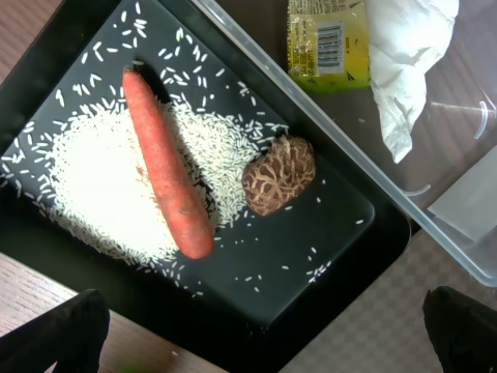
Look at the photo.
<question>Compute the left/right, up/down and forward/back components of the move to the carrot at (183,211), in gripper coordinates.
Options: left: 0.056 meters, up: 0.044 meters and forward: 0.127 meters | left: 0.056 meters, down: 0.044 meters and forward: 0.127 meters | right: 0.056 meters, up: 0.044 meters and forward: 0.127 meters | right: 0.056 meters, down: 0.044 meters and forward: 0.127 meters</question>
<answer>left: 0.056 meters, down: 0.044 meters and forward: 0.127 meters</answer>
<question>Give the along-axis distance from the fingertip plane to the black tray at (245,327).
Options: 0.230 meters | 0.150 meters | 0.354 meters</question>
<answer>0.150 meters</answer>
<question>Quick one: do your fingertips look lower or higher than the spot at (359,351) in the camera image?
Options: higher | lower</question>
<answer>higher</answer>
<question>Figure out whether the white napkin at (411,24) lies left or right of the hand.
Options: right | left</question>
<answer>right</answer>
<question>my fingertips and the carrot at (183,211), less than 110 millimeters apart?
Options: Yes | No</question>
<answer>No</answer>
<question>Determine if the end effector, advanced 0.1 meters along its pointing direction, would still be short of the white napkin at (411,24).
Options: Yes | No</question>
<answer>Yes</answer>
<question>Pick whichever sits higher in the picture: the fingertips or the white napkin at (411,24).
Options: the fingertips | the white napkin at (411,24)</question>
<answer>the white napkin at (411,24)</answer>
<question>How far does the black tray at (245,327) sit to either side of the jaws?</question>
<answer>left: 0.019 meters</answer>
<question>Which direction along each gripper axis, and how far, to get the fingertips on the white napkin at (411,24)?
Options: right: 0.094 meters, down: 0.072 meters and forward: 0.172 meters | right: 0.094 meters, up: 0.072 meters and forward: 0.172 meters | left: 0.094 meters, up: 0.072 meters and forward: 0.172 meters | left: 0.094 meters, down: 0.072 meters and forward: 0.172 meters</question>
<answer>right: 0.094 meters, up: 0.072 meters and forward: 0.172 meters</answer>
